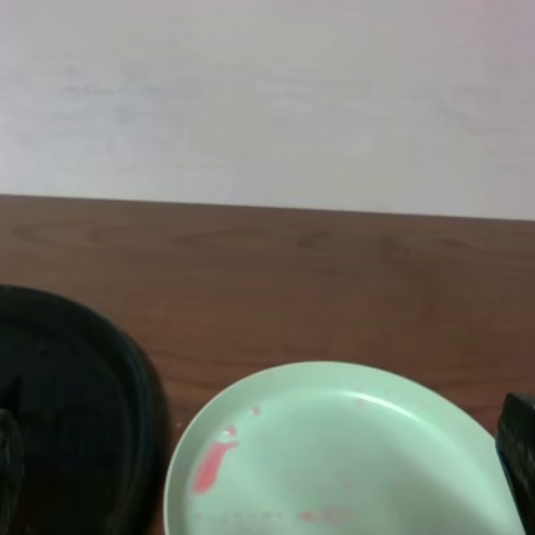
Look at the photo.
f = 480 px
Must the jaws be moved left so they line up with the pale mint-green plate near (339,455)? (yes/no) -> No
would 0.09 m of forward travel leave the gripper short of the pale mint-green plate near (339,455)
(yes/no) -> Yes
